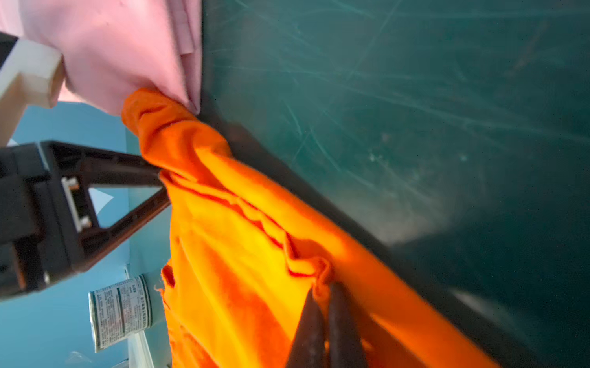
Given the point at [39, 301] and the point at [240, 311], return the one closer to the camera. Tell me briefly. The point at [240, 311], I think.
Need depth of the point at [260, 281] from the camera. In millimetres, please. Tell me briefly. Roughly 128 mm.
Between the point at [260, 281] and the point at [357, 192], what's the distance in millimetres? Answer in a sentence. It's about 67 mm.
how far away is the point at [9, 230] from the camera in this shot
In millimetres, please. Answer in a sentence. Its depth is about 129 mm.
Distance from the point at [240, 311] to the point at [10, 319] in millimetres? Tell me briefly. Roughly 639 mm in a straight line.
